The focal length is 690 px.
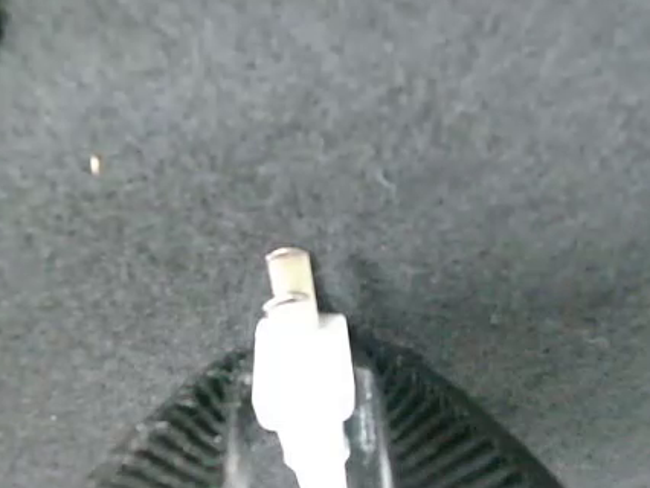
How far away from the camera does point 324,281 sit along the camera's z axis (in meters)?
0.134

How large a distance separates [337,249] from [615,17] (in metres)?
0.061

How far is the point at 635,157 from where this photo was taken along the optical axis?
11.7 centimetres

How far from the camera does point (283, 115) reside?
0.388ft

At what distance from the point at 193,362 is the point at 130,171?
0.142ft

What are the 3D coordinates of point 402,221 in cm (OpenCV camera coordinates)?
(1.4, -0.4, 12.7)

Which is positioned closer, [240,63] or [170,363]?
[240,63]

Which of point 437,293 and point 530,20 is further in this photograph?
point 437,293

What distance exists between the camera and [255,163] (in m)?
0.123

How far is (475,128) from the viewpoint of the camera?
11.7cm

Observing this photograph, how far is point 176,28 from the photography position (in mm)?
112

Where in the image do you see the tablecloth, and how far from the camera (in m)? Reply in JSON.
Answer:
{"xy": [579, 96], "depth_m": 0.112}

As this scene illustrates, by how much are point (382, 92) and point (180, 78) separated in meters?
0.033

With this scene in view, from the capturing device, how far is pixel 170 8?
11.1 cm

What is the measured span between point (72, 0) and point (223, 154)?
33 mm

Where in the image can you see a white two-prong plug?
[301,407]

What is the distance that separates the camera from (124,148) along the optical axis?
0.400 feet

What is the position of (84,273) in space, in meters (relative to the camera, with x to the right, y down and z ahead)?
(-0.046, 0.006, 0.136)

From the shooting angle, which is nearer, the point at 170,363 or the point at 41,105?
the point at 41,105
